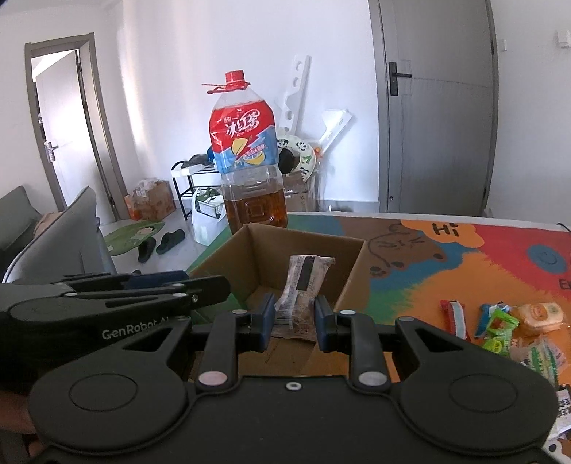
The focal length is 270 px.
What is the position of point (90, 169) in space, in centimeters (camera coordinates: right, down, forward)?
(-203.6, -65.4, 225.2)

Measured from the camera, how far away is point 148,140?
2248mm

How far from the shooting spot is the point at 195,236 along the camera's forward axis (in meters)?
1.967

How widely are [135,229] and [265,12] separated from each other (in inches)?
83.31

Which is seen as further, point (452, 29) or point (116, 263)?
point (116, 263)

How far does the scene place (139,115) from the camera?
6.970ft

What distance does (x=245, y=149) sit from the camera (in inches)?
16.07

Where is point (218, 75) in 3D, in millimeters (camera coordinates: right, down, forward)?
(-517, -1180, 1766)

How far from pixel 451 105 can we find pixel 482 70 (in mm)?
380

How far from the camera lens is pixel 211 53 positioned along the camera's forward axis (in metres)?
1.679

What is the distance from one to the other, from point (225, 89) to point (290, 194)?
140.0cm

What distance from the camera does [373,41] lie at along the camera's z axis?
1371 mm

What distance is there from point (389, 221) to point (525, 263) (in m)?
0.278

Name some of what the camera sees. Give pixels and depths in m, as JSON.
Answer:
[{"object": "colourful bench", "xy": [468, 264], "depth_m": 0.356}]

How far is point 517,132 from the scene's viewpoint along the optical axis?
3.559 feet

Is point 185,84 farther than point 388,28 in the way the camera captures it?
Yes

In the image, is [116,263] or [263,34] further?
[116,263]

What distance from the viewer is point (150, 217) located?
2.390m
